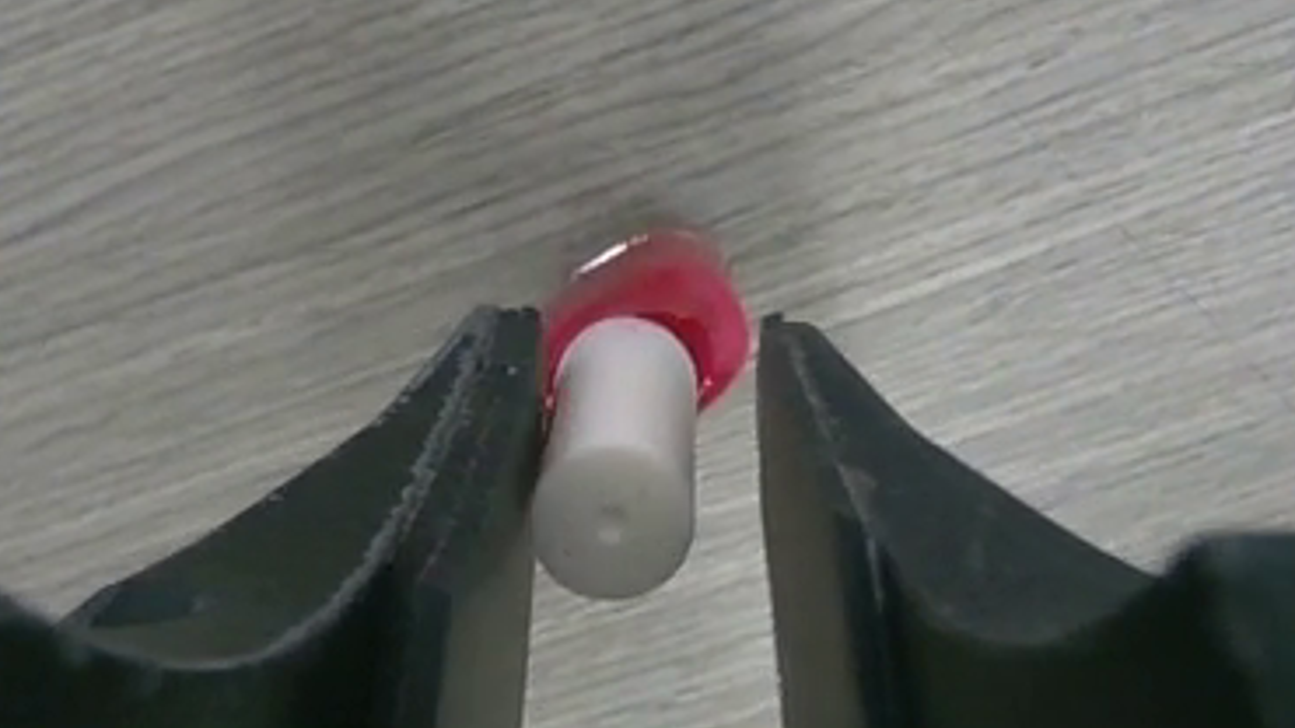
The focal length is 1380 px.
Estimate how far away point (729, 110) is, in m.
0.201
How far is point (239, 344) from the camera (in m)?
0.206
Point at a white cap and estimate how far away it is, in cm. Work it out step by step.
Position in the image: (610, 516)
Edge pixels: (544, 458), (691, 458)
Size in pixels = 691 - 544 = 147 px
Real size ≈ 1.3 cm
Distance from the camera = focal length · real size / size in pixels = 1380 · 1.3 / 147 = 12.2 cm
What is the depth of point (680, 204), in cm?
20.3
